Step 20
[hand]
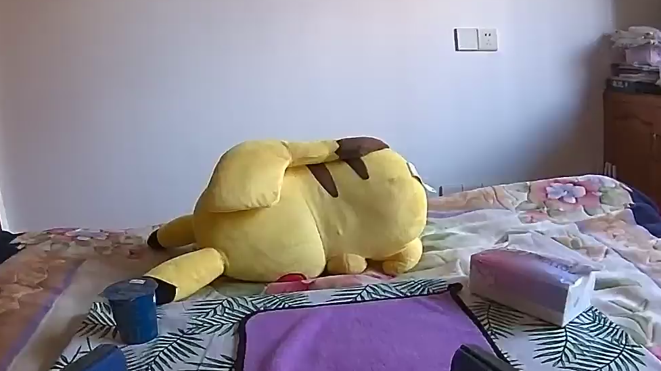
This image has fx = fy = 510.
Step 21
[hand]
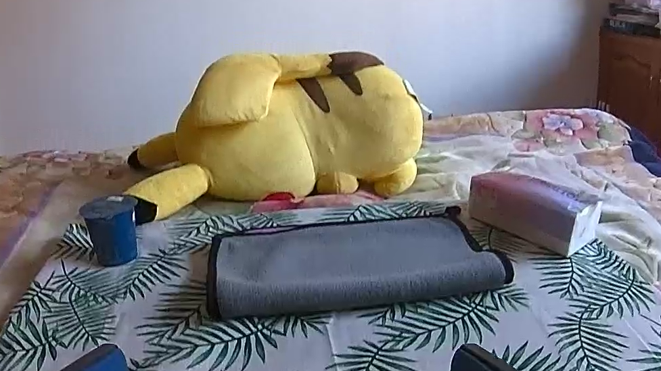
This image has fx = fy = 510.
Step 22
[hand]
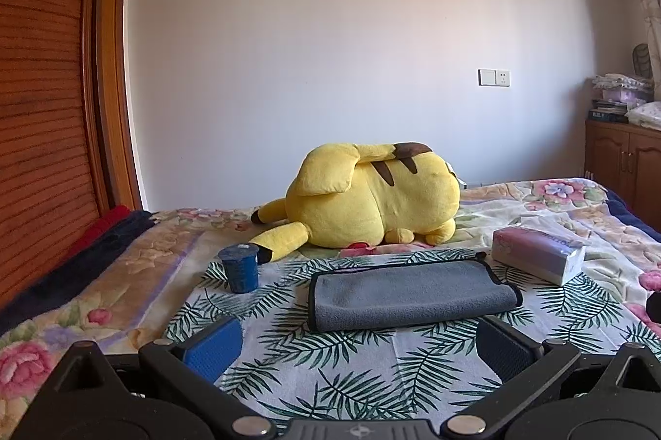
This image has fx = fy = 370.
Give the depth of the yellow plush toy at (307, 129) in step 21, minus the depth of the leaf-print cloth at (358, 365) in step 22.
34.1 centimeters
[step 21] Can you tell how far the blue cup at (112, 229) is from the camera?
around 52.2 centimeters
